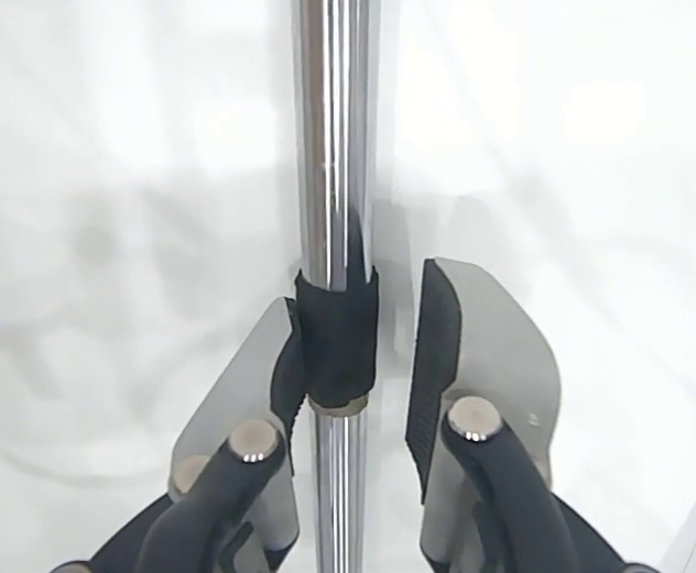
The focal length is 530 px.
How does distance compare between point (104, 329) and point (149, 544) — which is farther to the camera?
point (104, 329)

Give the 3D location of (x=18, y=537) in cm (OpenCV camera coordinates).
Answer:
(-12.5, 9.6, 20.9)

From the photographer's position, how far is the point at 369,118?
10.7cm

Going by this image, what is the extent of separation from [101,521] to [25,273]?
10.8cm

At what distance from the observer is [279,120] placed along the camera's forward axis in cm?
11.5

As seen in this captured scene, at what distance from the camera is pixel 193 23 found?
105 mm

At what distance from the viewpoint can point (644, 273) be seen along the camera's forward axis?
0.131 m

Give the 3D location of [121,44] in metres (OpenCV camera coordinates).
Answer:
(-0.046, -0.049, 0.108)

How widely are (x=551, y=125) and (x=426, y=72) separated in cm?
3.0

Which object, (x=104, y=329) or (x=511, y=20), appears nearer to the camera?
(x=511, y=20)

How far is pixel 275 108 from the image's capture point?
0.374 ft

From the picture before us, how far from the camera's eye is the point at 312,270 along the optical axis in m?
0.123

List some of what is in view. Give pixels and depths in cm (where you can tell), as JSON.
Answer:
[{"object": "black band", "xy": [334, 343]}, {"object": "chrome rod", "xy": [329, 26], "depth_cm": 9.4}]

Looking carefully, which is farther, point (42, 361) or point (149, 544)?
point (42, 361)

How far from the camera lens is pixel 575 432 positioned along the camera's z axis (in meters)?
0.160

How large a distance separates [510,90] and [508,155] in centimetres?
1.4

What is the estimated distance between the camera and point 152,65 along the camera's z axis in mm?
110
